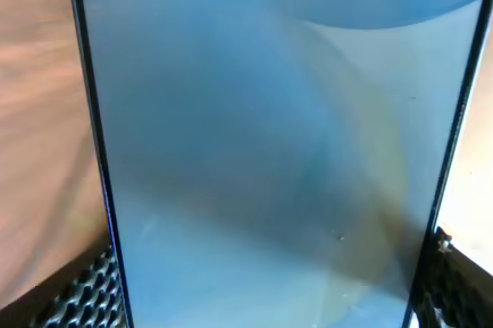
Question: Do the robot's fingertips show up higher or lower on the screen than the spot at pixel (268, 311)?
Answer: The robot's fingertips are higher in the image.

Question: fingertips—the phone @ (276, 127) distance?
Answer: 0.039 metres away.

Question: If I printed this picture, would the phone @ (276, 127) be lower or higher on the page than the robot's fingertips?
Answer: The phone @ (276, 127) is higher in the picture.

